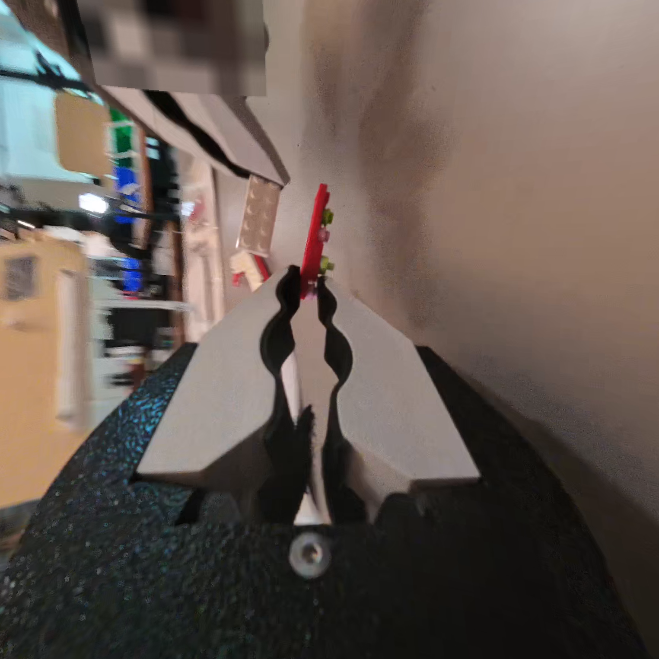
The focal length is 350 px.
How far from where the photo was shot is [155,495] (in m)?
0.060

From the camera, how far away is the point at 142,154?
1.472m

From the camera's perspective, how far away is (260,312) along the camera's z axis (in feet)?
0.348

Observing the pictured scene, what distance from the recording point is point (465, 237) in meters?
0.121

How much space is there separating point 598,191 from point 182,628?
118 mm

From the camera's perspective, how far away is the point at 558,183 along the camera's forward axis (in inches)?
3.76

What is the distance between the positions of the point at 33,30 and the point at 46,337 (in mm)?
385

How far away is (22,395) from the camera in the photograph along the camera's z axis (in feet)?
1.301

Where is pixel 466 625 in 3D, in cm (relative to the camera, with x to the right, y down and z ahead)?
(1.7, 3.6, 4.7)

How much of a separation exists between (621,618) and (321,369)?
169 mm

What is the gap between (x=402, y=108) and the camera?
0.453 feet

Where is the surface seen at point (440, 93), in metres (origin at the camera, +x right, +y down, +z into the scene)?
(0.039, -0.084, 0.122)

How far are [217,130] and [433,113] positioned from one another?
0.288 ft

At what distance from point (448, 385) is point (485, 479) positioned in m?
0.024

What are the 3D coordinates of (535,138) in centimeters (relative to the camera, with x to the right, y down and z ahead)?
(5.7, -5.4, 9.8)

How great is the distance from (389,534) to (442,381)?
41 millimetres

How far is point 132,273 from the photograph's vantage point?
3476 mm

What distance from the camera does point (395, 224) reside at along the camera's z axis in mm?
149
